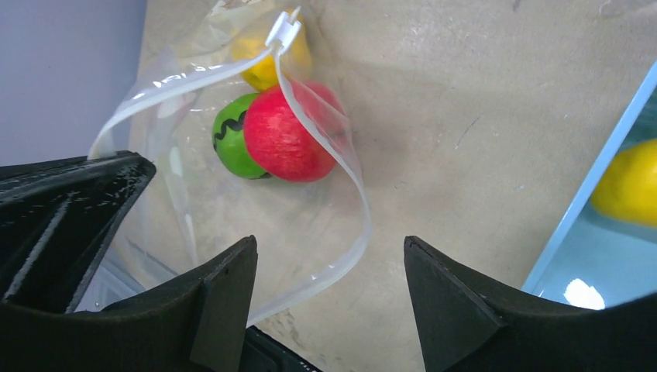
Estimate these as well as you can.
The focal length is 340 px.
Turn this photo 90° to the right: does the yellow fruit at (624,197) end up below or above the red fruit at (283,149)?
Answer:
below
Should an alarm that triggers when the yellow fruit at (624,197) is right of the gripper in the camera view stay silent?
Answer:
no
